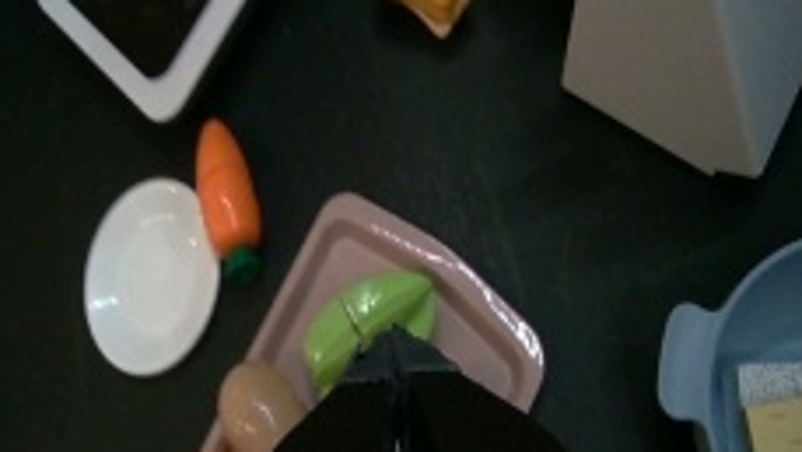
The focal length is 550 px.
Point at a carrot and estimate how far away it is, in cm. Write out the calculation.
Location: (232, 211)
Edge pixels: (204, 207), (252, 195)
Span in pixels = √((252 − 204)² + (207 − 195)²) = 49 px
Actual span ≈ 3.0 cm
Depth = focal length × actual span / span in pixels = 550 × 3.0 / 49 = 33.7 cm
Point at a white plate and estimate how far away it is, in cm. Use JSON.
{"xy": [155, 275], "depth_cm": 37.3}
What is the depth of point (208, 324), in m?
0.361
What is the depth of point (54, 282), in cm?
39.8
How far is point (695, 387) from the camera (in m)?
0.239
